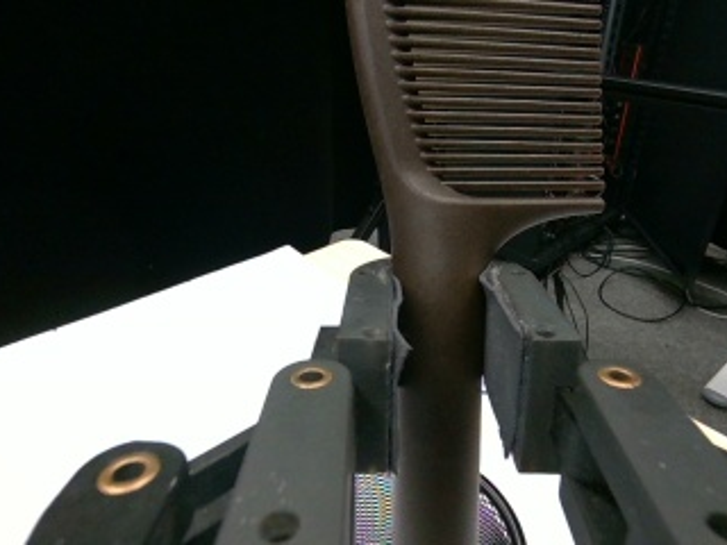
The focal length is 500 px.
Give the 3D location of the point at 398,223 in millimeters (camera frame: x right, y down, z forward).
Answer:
(7, -9, 94)

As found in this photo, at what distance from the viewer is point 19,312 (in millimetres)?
671

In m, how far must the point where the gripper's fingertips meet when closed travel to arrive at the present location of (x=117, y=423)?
0.340

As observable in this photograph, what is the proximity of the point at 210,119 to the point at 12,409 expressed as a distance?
1.666 ft

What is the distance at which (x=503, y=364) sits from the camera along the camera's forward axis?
8.1 centimetres

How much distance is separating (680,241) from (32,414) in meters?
1.682

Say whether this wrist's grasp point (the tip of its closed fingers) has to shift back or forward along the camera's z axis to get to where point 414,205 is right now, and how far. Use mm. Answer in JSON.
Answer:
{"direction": "back", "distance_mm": 21}

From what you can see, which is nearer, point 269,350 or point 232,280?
point 269,350

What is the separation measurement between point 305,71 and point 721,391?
1207 millimetres

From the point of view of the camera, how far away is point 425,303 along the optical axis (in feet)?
0.312

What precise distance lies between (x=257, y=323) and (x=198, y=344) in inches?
2.12

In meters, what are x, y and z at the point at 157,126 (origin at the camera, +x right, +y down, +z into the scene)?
(-0.291, -0.209, 0.721)

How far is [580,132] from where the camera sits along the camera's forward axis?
8.9cm

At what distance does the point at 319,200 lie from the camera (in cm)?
95.3

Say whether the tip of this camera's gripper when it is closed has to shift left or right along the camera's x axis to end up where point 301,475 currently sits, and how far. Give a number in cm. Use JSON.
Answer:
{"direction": "left", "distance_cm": 2.3}

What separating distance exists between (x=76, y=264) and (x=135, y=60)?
0.287m

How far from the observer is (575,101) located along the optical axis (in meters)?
0.089

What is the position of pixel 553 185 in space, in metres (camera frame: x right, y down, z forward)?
(0.036, -0.016, 0.090)

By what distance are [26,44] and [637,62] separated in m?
1.750

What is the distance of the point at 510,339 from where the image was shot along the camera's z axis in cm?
7.8

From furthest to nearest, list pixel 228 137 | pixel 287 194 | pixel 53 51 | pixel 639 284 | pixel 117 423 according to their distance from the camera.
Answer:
pixel 639 284 → pixel 287 194 → pixel 228 137 → pixel 53 51 → pixel 117 423

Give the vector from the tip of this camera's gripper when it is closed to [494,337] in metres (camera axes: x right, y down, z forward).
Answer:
(0.007, 0.005, -0.025)

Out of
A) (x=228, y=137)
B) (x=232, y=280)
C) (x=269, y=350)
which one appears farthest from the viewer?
(x=228, y=137)

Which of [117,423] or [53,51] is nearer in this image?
[117,423]

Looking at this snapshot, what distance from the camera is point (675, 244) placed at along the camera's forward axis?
1511 millimetres

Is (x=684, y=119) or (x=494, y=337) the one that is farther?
(x=684, y=119)

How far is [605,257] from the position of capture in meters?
1.807
